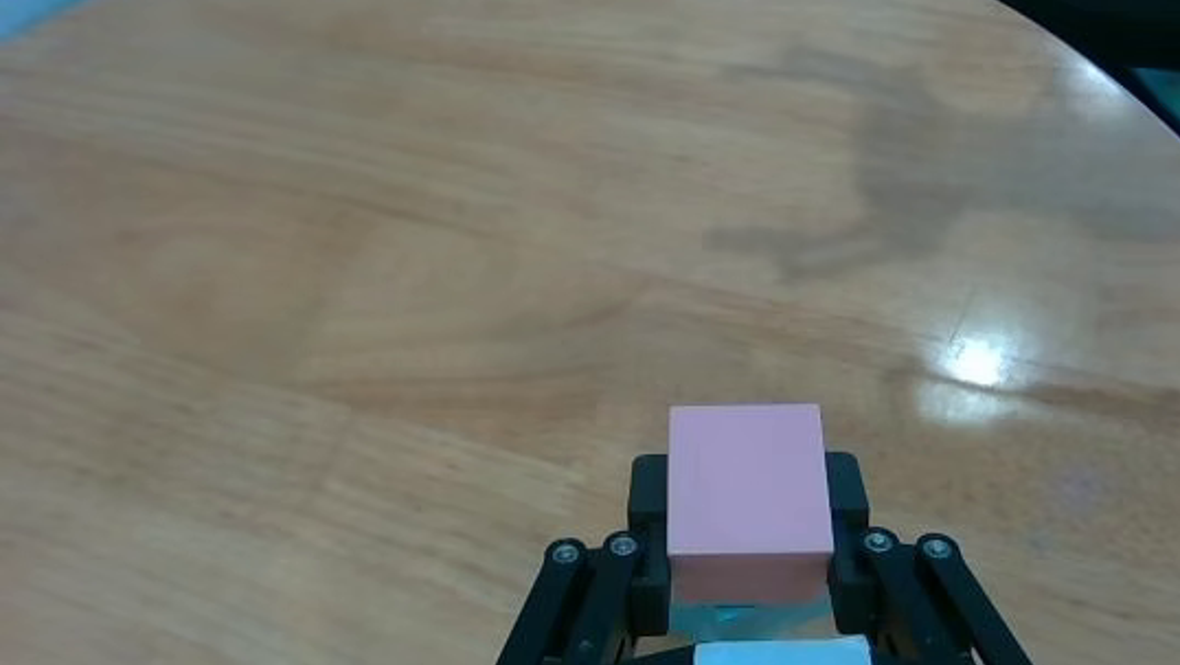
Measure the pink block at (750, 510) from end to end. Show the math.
Real size ≈ 3.7 cm
Edges: (750, 404), (750, 602)
Size in the image = 602 − 404 = 198 px
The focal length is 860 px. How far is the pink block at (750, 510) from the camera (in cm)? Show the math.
Depth = focal length × real size / size in the image = 860 × 3.7 / 198 = 16.1 cm
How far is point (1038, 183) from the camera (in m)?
0.33
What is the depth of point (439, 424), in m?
0.27
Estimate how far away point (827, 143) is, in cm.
34.1
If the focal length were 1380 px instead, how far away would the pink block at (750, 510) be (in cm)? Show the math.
Depth = focal length × real size / size in the image = 1380 × 3.7 / 198 = 25.8 cm
